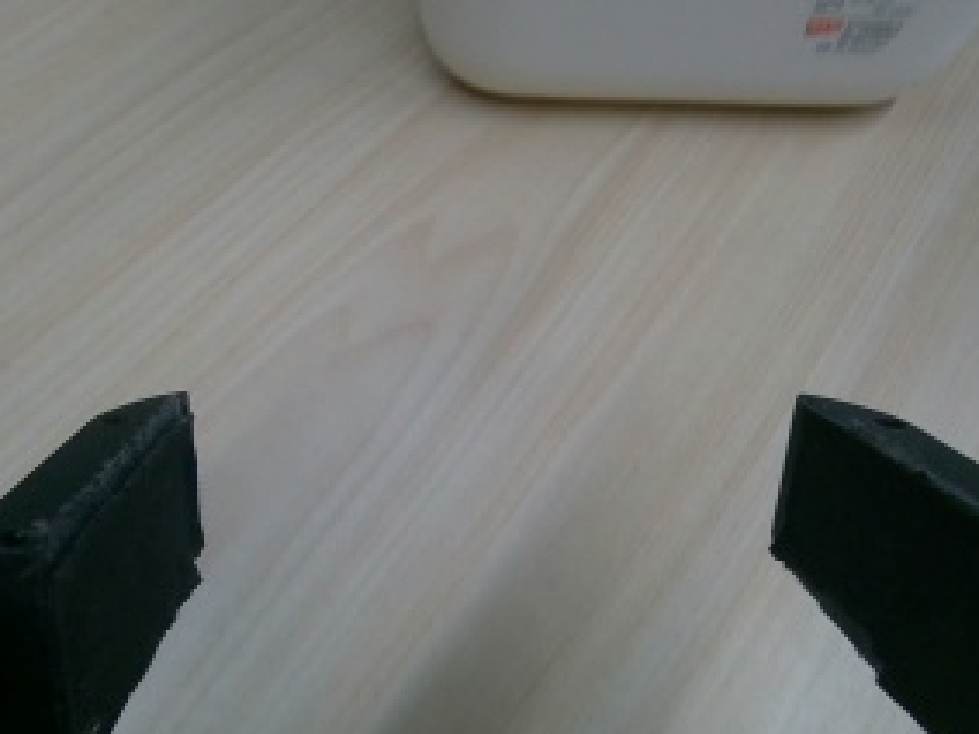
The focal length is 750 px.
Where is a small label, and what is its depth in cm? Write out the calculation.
Pixel: (842, 29)
Edge pixels: (811, 13), (908, 13)
Span in pixels = 908 - 811 = 97 px
True span ~ 2.6 cm
Distance from the camera = focal length * true span / span in pixels = 750 * 2.6 / 97 = 20.1 cm
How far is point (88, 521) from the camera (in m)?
0.071
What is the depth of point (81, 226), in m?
0.226
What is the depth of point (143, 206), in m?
0.230
